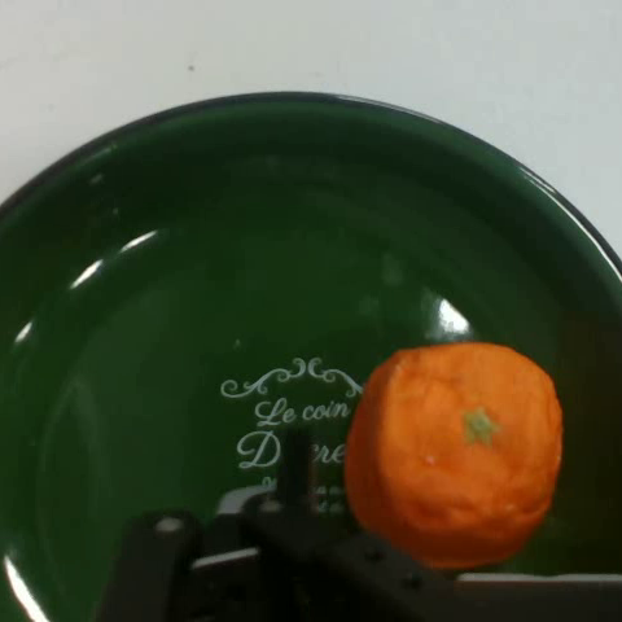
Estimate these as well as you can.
0.04m of clearance, enough for the orange? (Y/N) N
What's the distance from my viewpoint to the green plate? Round it. 0.26m
